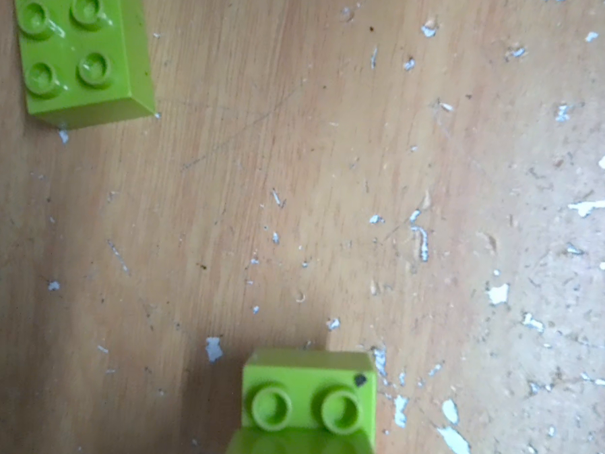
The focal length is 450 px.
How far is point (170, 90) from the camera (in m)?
0.146
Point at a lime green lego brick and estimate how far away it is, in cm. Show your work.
Location: (304, 387)
Edge pixels: (242, 394), (375, 401)
Size in the image = √((375 − 242)² + (401 − 394)²) = 133 px
True size ≈ 3.0 cm
Distance = focal length × true size / size in the image = 450 × 3.0 / 133 = 10.2 cm
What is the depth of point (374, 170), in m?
0.142
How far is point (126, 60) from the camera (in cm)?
12.7
